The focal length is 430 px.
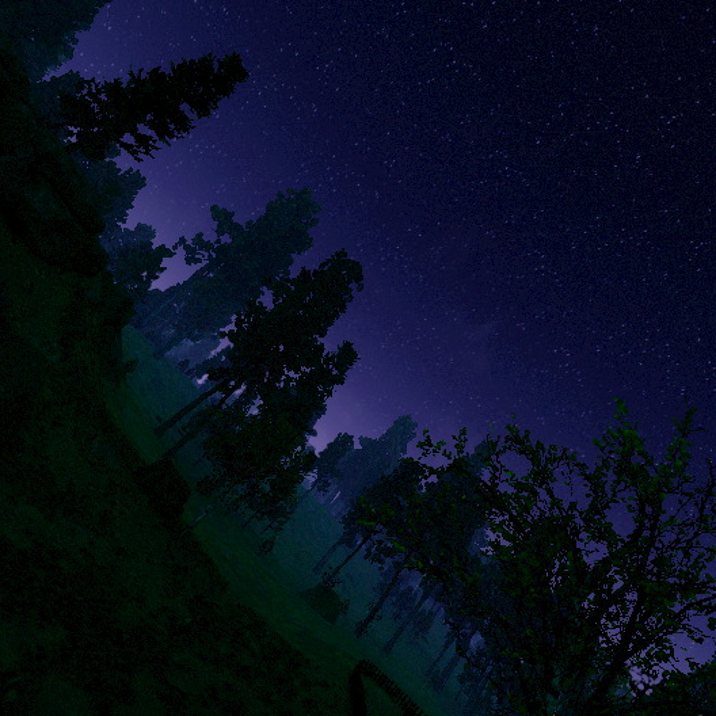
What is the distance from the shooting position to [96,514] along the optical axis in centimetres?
2081

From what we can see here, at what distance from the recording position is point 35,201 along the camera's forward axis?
23.7 m

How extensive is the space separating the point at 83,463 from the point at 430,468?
17577mm

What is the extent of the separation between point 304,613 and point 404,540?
97.9ft

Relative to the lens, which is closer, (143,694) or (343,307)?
(143,694)

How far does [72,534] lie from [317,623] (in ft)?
153

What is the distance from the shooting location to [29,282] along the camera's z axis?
2489 cm

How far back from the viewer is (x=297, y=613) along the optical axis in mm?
47856

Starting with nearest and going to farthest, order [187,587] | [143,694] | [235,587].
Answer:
[143,694], [187,587], [235,587]

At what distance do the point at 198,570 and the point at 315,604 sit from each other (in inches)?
1682

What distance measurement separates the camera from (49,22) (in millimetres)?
83854

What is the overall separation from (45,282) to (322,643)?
36.1m

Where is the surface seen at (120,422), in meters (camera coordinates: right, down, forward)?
(-19.11, 5.31, 36.00)

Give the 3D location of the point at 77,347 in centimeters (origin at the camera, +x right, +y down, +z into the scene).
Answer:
(-1855, -59, 3010)

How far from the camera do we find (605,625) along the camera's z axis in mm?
13784

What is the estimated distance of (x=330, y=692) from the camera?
29376 mm

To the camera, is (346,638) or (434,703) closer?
(346,638)

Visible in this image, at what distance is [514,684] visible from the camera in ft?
241

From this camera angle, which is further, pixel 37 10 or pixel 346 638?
pixel 37 10

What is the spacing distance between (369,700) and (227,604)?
1749 centimetres

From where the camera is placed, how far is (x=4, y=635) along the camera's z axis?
35.5 feet

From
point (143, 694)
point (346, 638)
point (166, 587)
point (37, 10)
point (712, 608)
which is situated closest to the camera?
point (712, 608)

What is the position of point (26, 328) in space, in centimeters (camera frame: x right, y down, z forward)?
(-1757, -147, 2426)
